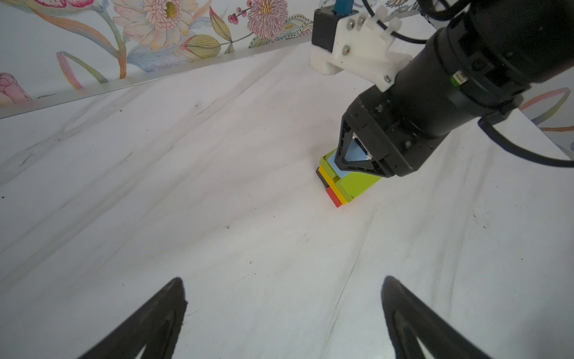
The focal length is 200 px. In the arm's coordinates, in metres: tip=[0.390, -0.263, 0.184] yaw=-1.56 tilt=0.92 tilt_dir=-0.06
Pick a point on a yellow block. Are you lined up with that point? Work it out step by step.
Yellow block: pixel (321, 171)
Going straight down, the gripper lands at: (269, 283)
Offset right in the image ≈ 0.072 m
Offset up in the image ≈ 0.135 m
Image right, in the arm's axes = (cos(yaw), sin(yaw)) = (cos(-1.56), sin(-1.56)) = (0.011, -1.000)
Image up, in the arm's axes = (-sin(yaw), cos(yaw)) = (1.000, 0.011)
Move = offset right × image right + offset up × image up = 0.072 × (0.011, -1.000) + 0.135 × (1.000, 0.011) = (0.136, -0.071) m
Goal = tip + move = (0.390, -0.263) + (0.136, -0.071) = (0.526, -0.334) m
Length of the move = √(0.136² + (-0.071)²) = 0.153 m
Lined up (within 0.02 m)? 0.153 ≥ 0.02, so no
